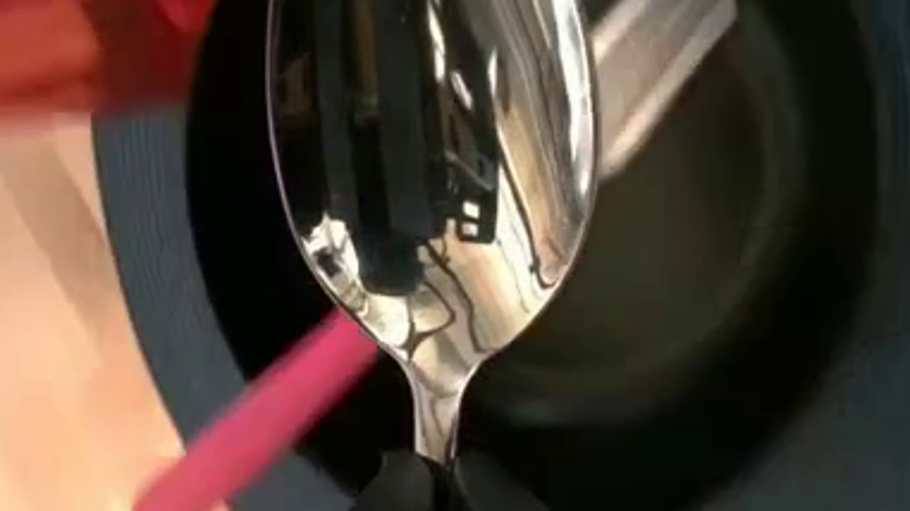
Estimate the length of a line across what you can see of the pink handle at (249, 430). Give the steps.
Real size ≈ 1.9 cm
Opposite edges: (228, 408), (278, 460)
Size in the image = sqrt((278 - 228)^2 + (460 - 408)^2) = 72 px
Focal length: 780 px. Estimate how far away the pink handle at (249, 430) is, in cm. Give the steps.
Depth = focal length * real size / size in the image = 780 * 1.9 / 72 = 20.6 cm
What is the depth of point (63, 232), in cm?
36.0
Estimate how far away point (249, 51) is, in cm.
19.4
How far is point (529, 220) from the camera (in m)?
0.11
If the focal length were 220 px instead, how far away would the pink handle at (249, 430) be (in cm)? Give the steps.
Depth = focal length * real size / size in the image = 220 * 1.9 / 72 = 5.8 cm
